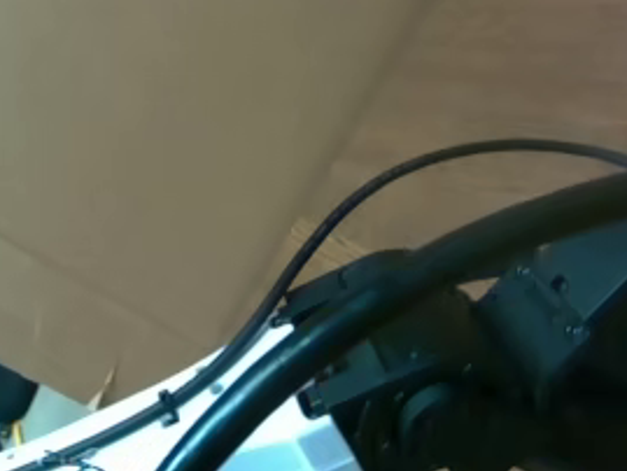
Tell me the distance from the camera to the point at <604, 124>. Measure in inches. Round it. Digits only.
30

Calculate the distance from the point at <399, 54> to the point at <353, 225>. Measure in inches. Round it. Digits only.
11

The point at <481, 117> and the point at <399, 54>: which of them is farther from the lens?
point at <399, 54>

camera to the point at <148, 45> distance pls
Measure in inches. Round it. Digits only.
35

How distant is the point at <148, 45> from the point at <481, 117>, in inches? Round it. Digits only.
15

